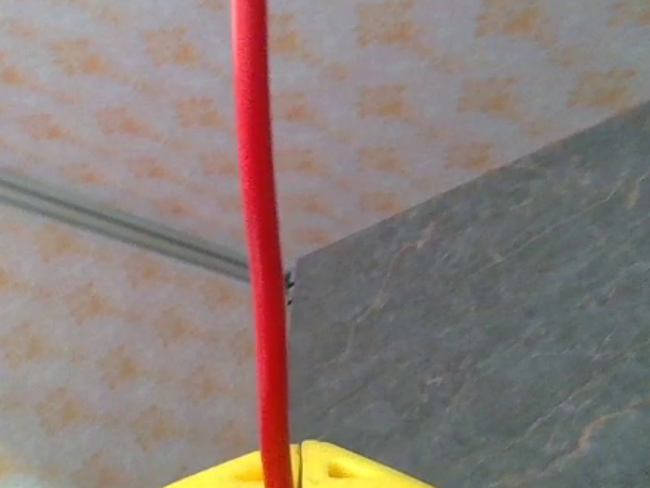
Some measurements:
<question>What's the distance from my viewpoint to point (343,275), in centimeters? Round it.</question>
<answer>79 centimeters</answer>
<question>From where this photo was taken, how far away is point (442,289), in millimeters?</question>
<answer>631 millimeters</answer>
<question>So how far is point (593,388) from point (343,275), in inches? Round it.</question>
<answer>15 inches</answer>
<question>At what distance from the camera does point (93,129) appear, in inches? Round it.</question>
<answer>25 inches</answer>
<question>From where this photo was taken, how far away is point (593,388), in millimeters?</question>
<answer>462 millimeters</answer>
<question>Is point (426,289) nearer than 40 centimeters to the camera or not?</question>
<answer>nope</answer>
